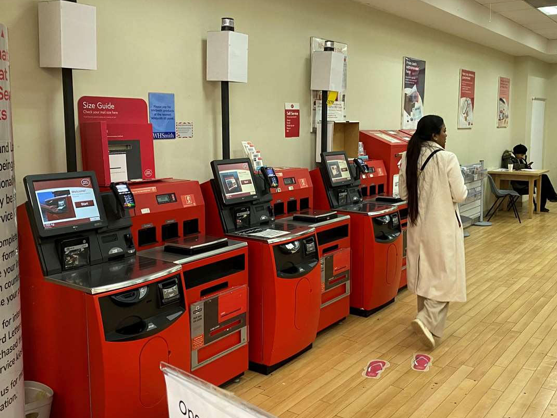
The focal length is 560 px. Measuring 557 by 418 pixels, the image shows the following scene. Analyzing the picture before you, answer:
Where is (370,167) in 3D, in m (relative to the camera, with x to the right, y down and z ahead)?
(0.89, -0.41, 5.35)

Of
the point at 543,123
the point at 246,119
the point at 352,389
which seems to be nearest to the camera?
the point at 352,389

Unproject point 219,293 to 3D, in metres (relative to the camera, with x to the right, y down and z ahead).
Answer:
(-0.33, 0.48, 3.21)

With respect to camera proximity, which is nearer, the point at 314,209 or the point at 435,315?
the point at 435,315

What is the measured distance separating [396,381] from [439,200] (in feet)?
3.99

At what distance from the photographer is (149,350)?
271cm

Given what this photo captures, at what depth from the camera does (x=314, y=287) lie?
3748mm

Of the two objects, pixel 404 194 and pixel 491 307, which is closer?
pixel 404 194

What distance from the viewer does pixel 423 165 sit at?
3.75 meters

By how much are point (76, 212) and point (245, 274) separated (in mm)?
1049

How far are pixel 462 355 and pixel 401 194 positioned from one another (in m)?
1.20

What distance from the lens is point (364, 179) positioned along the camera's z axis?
524 centimetres

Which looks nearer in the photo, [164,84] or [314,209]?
[164,84]

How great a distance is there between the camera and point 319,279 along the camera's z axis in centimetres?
381

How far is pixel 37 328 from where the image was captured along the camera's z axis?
283 cm

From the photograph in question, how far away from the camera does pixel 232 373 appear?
3413 millimetres

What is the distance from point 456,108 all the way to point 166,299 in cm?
654

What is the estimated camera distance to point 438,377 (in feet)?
11.5

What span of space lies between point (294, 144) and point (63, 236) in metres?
2.71

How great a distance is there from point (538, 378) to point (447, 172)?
1.43m

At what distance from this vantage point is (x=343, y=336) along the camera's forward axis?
13.7 ft

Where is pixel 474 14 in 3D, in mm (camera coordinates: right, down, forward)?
(2541, -2519, 6985)

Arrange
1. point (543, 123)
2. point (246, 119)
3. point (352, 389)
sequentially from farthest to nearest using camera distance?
point (543, 123)
point (246, 119)
point (352, 389)
